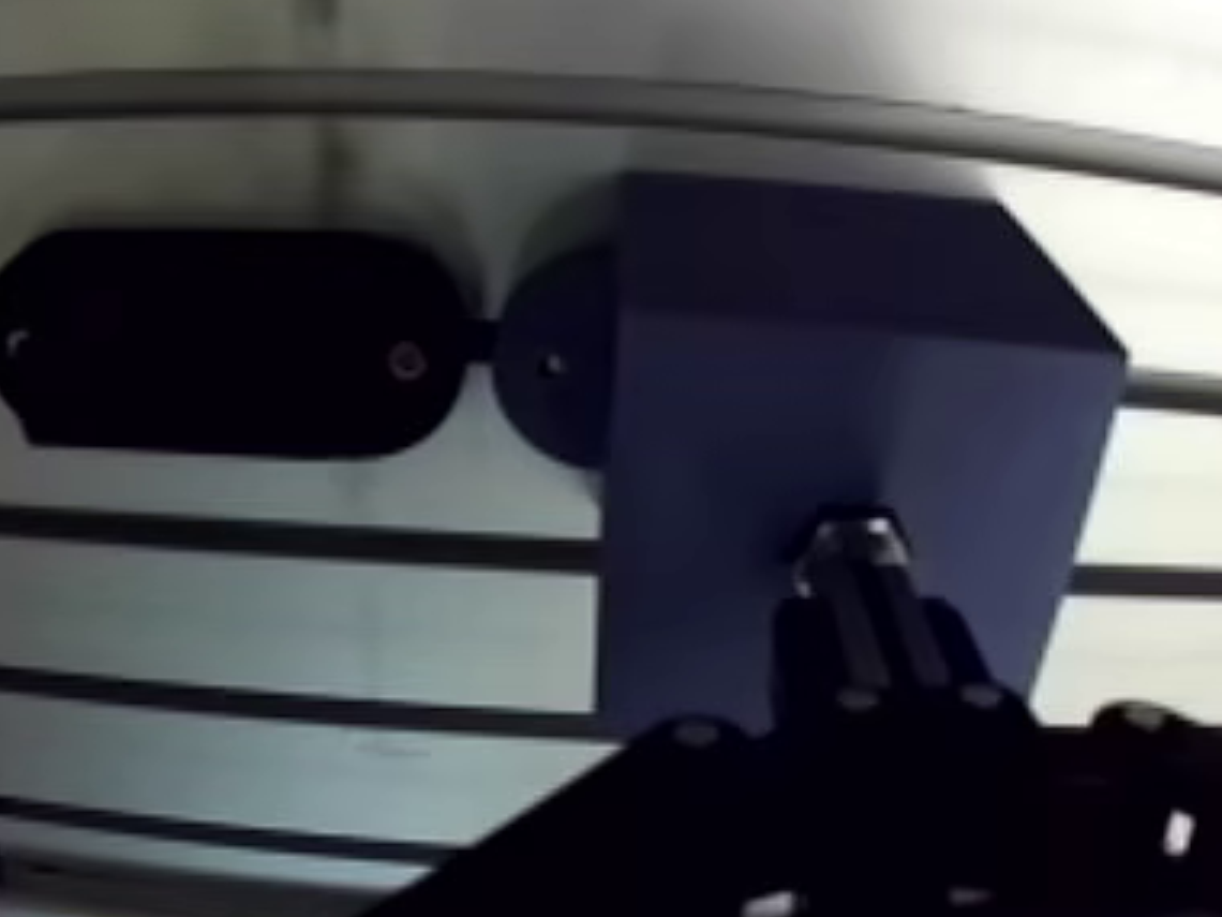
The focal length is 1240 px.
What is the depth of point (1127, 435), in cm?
25.5
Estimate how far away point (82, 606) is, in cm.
27.6
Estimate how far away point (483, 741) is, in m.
0.298
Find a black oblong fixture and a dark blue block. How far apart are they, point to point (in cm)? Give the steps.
Black oblong fixture: at (181, 342), depth ≈ 22.8 cm
Dark blue block: at (873, 358), depth ≈ 16.9 cm
Difference across the image ≈ 12.2 cm
Depth difference = 22.8 - 16.9 = 5.9 cm
Straight-line distance = sqrt(difference across the image^2 + depth difference^2) = sqrt(12.2^2 + 5.9^2) = 13.6 cm
